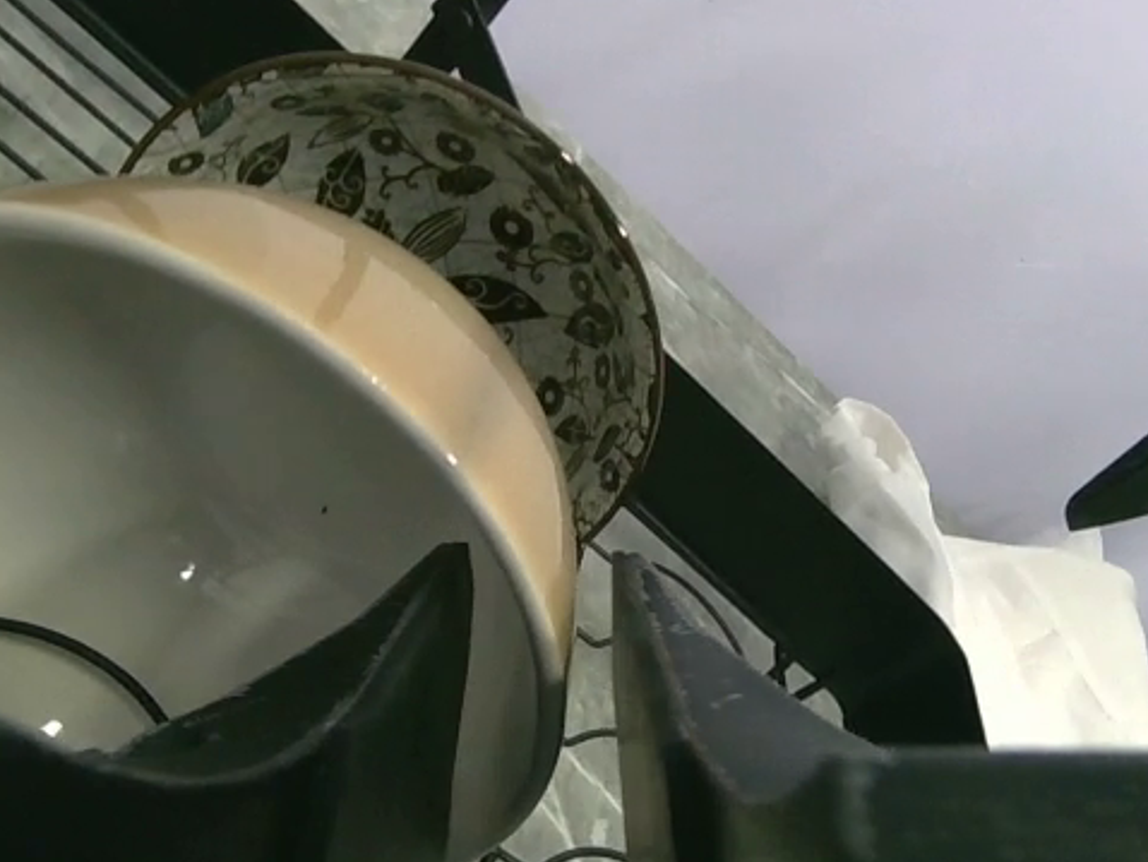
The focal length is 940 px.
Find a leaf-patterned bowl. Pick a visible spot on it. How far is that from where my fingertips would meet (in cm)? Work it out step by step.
Where the fingertips would meet: pixel (542, 571), depth ≈ 14.9 cm
Leaf-patterned bowl: pixel (387, 142), depth ≈ 20.2 cm
Forward = object depth − fingertip depth = 20.2 − 14.9 = 5.3 cm
Right of the fingertips ≈ -3.6 cm
Down from the fingertips ≈ -8.6 cm
Straight-line distance = √(forward² + right² + down²) = √(5.3² + (-3.6)² + (-8.6)²) = 10.7 cm
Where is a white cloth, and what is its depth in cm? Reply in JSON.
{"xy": [1041, 615], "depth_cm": 52.8}
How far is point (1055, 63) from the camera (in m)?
0.509
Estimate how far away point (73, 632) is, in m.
0.165
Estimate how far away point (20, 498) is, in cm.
15.7
